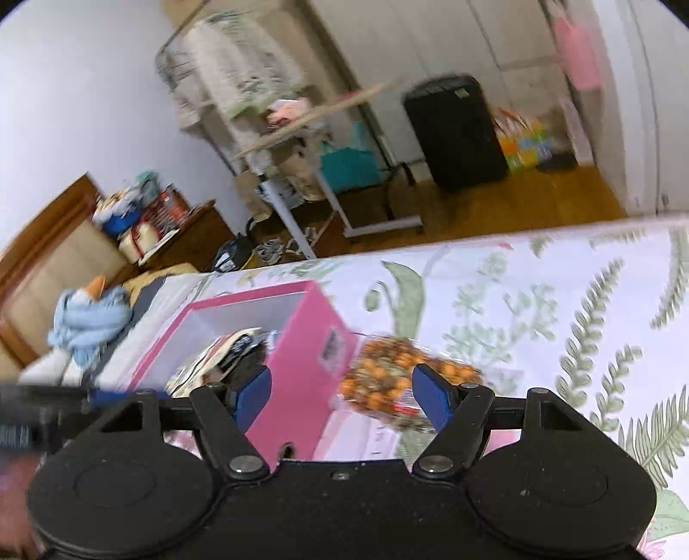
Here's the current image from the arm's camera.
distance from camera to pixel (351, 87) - 1389mm.
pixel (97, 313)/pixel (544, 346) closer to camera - Pixel (544, 346).
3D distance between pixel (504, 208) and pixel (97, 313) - 1630mm.
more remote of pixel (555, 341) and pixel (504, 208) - Pixel (504, 208).
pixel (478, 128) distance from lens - 1179mm.
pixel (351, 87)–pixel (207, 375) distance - 1574mm.
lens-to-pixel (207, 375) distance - 374mm.
